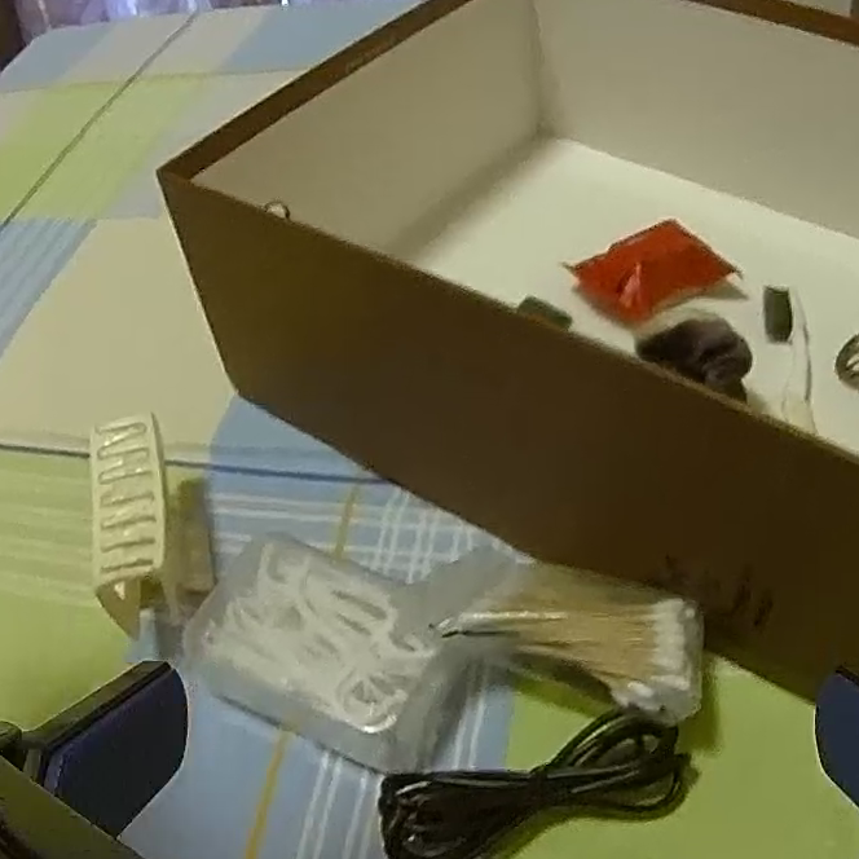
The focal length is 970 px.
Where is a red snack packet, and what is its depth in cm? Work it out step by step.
Location: (659, 265)
Endpoints: (589, 301), (704, 244)
Size in the image = sqrt((704 - 589)^2 + (301 - 244)^2) = 128 px
Real size ≈ 5.9 cm
Distance from the camera = focal length * real size / size in the image = 970 * 5.9 / 128 = 44.7 cm
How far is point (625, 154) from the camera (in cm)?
51.3
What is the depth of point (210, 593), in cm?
34.1
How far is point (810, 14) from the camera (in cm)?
39.2
